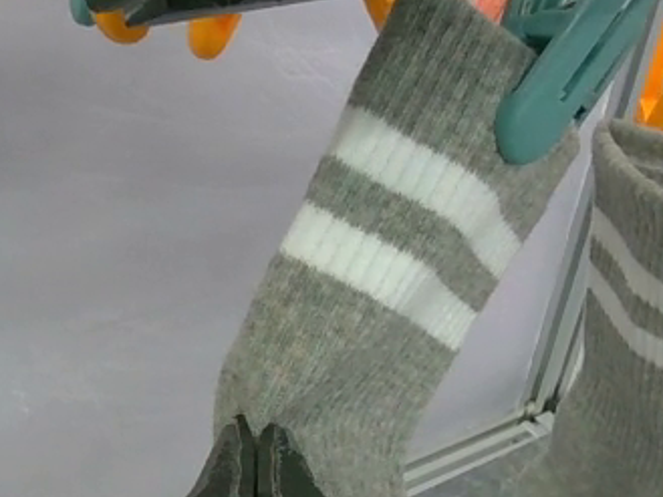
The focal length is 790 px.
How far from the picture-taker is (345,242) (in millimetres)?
146

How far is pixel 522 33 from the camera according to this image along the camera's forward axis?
149 mm

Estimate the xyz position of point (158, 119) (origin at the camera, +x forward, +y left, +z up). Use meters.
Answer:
(0.473, 0.103, 0.076)

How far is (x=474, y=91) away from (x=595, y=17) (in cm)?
2.5

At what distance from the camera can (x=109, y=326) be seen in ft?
1.704

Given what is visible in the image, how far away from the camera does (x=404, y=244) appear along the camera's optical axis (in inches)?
5.82

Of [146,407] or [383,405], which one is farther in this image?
[146,407]

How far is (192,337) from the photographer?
561 millimetres

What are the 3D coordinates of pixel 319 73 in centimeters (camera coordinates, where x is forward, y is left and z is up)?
(52.0, 0.9, 11.1)

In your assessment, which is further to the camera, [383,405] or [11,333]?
[11,333]

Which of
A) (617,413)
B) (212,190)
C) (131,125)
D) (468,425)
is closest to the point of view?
(617,413)

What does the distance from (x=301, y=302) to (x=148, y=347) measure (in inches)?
16.58

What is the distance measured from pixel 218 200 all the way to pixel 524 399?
46.8 centimetres

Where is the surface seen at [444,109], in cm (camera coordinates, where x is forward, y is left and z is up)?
(14.5, -2.0, 2.4)

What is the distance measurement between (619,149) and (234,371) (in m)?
0.116

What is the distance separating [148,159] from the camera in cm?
48.0

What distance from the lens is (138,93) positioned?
1.505 feet

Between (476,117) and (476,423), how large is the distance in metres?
0.725

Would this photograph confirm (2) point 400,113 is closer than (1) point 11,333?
Yes

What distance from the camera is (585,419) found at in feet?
0.814

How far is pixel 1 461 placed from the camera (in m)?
0.519

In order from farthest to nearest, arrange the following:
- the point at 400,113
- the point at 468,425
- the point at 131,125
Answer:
the point at 468,425
the point at 131,125
the point at 400,113
